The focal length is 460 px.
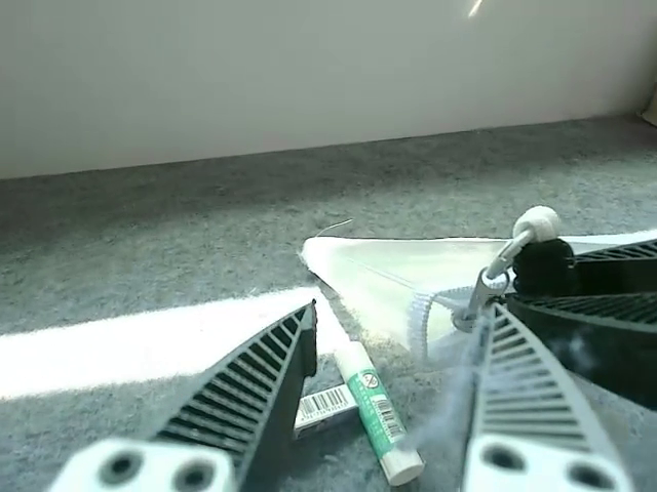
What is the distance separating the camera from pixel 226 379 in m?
0.10

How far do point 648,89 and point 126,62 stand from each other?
599 millimetres

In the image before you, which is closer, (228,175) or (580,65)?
(228,175)

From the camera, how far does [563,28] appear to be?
1.618 ft

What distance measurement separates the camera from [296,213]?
0.42 meters

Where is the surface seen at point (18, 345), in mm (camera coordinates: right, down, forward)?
(-194, 62, 293)

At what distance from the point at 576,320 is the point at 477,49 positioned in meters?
0.45

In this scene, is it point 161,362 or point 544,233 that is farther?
point 161,362

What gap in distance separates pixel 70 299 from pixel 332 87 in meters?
0.31

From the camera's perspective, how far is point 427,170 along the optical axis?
0.49 metres

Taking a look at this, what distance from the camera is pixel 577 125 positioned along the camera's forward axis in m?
0.58

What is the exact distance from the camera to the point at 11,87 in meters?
0.40

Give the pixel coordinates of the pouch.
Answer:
[406, 272]

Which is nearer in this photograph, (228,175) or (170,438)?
(170,438)

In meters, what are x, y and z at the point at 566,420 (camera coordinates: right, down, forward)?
(0.041, 0.029, 0.079)

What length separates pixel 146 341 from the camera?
0.30 metres

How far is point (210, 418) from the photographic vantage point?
90 mm

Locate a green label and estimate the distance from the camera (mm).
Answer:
(374, 411), 248 mm

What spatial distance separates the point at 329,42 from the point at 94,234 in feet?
0.90
